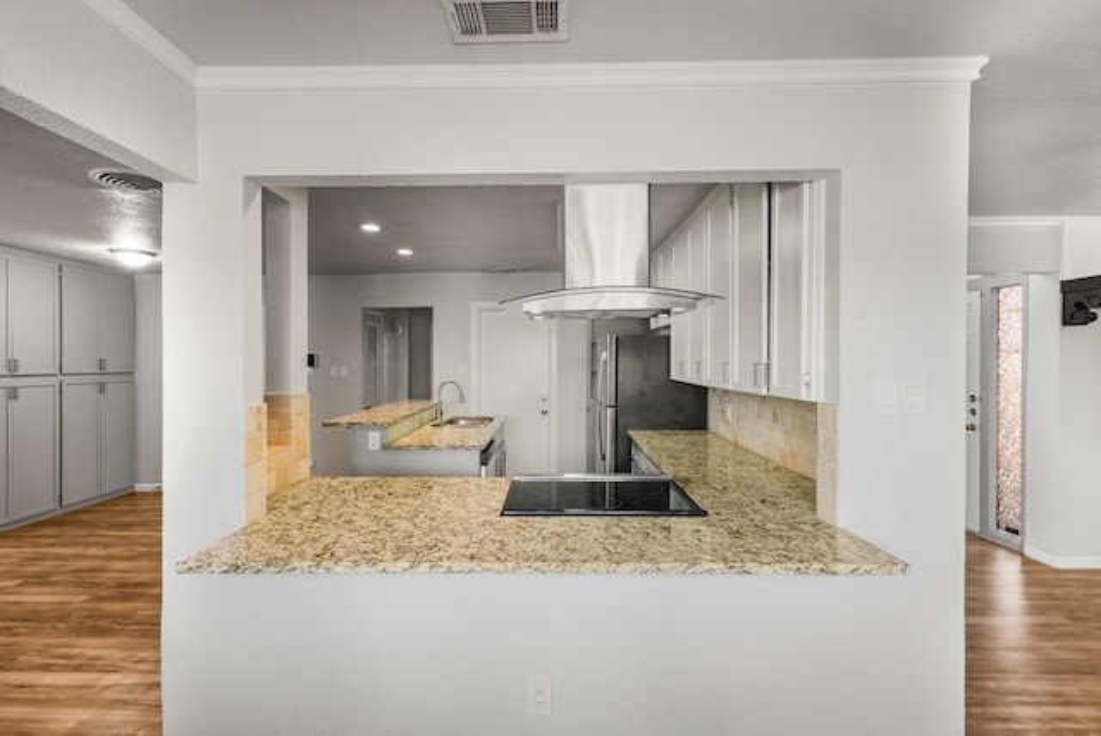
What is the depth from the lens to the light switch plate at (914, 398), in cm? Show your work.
Opposite edges: (912, 380), (913, 413)
Real size across the view ≈ 10.4 cm
Size in pixels = √((913 - 912)² + (413 - 380)²) = 33 px
Focal length ≈ 610 px
Depth = focal length × real size / size in pixels = 610 × 10.4 / 33 = 192.2 cm
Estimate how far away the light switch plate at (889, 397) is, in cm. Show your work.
Opposite edges: (887, 377), (887, 413)
Real size across the view ≈ 11.1 cm
Size in pixels = 413 - 377 = 36 px
Depth = focal length × real size / size in pixels = 610 × 11.1 / 36 = 188.1 cm
